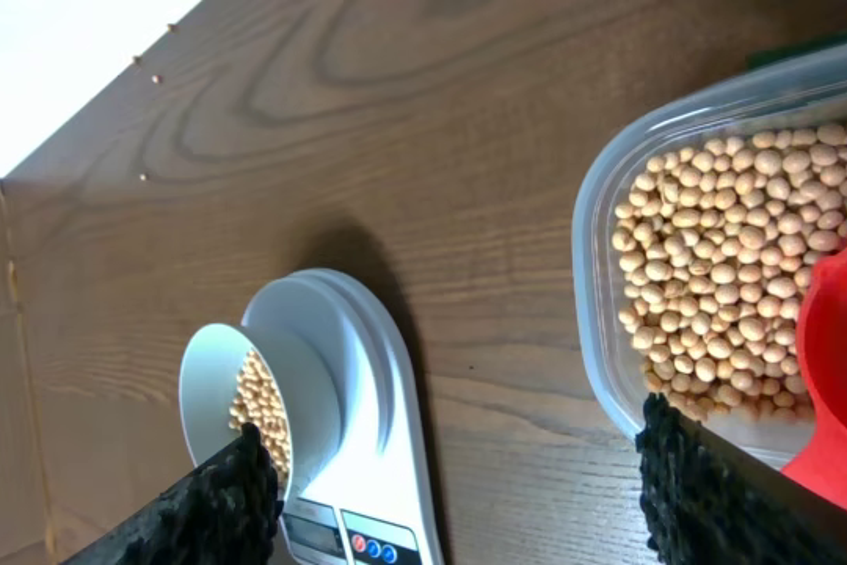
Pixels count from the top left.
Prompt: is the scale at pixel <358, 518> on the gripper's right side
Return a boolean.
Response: false

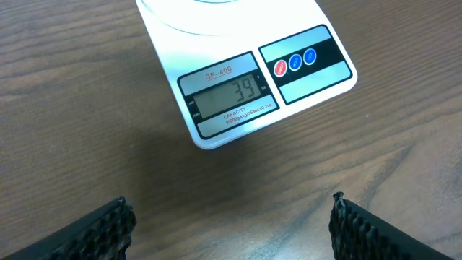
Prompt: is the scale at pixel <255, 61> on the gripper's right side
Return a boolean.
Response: true

